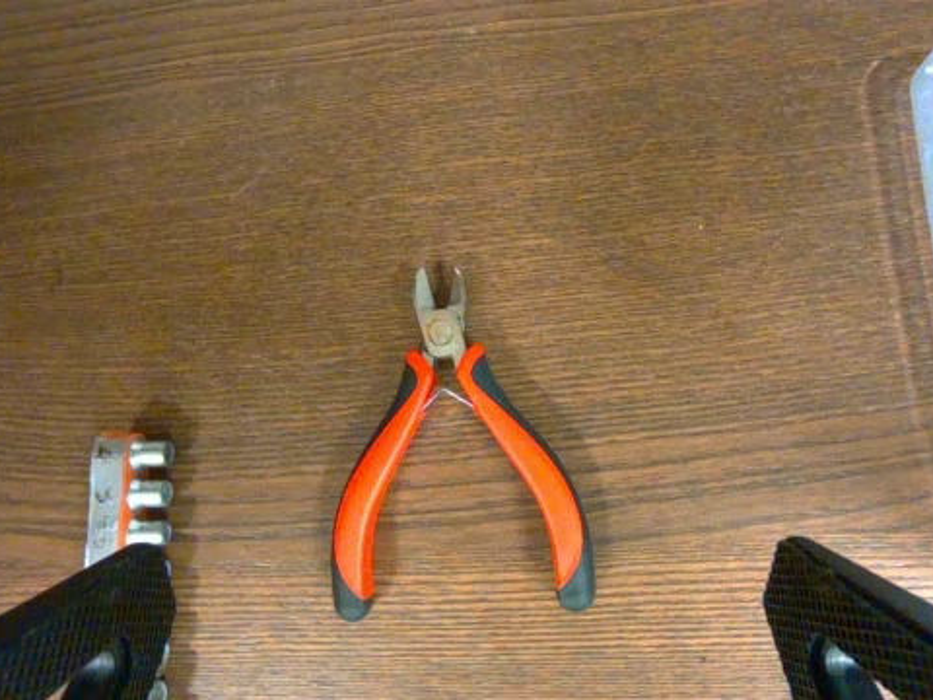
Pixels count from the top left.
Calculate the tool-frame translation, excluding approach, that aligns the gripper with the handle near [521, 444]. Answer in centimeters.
right by 1.4 cm, down by 3.2 cm
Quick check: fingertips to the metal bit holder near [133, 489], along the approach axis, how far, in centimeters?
8.7 cm
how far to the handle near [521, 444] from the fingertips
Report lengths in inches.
3.5 in
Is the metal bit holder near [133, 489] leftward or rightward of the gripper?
left
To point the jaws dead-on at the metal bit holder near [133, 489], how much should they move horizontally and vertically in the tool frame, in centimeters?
left by 10.6 cm, down by 5.3 cm
